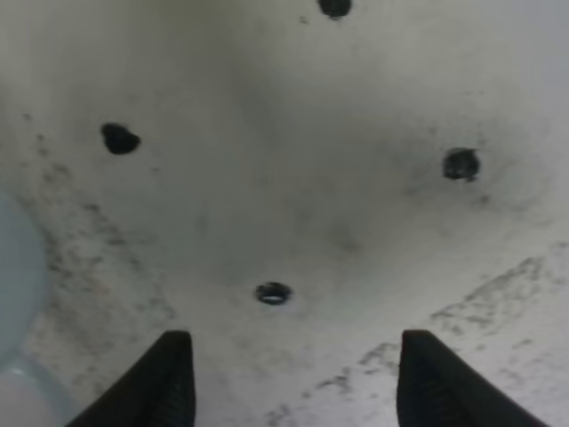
The Euclidean distance from the gripper fingertips to the teapot near (16, 285) is 10.4 cm.
